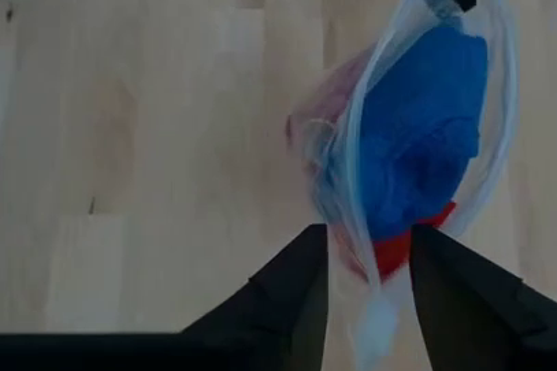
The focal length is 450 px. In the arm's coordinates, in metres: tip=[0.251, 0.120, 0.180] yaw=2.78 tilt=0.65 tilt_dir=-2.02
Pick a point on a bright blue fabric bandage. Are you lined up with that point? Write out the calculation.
Bright blue fabric bandage: pixel (422, 123)
Where the gripper would land if lowered straight down: (365, 245)
Gap right in the picture ≈ 0.015 m
Gap up in the picture ≈ 0.031 m
Picture right, in the arm's axes = (cos(yaw), sin(yaw)) = (cos(2.78), sin(2.78)) = (-0.935, 0.354)
Picture up, in the arm's axes = (-sin(yaw), cos(yaw)) = (-0.354, -0.935)
Move = gap right · picture right + gap up · picture up = 0.015 · (-0.935, 0.354) + 0.031 · (-0.354, -0.935) = (-0.025, -0.024) m
New position = tip + move = (0.251, 0.120) + (-0.025, -0.024) = (0.226, 0.096) m
Distance to move = √((-0.025)² + (-0.024)²) = 0.035 m
Lined up (within 0.02 m)? 0.035 ≥ 0.02, so no
